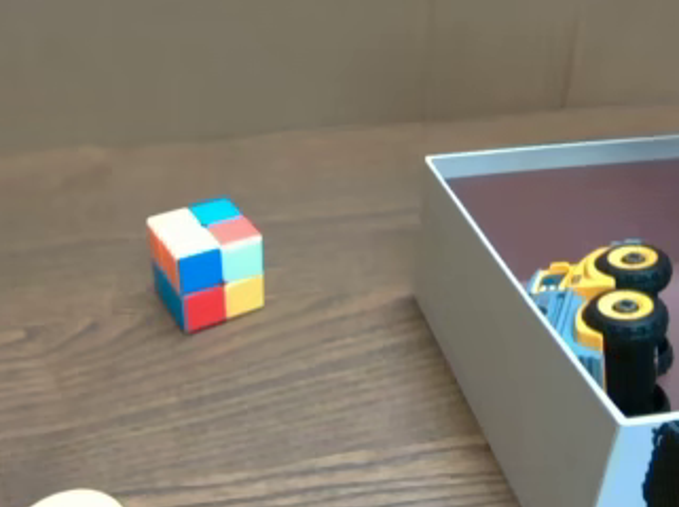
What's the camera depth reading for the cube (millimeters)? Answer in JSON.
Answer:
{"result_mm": 371}
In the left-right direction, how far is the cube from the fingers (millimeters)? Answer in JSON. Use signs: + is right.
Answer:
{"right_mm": -60}
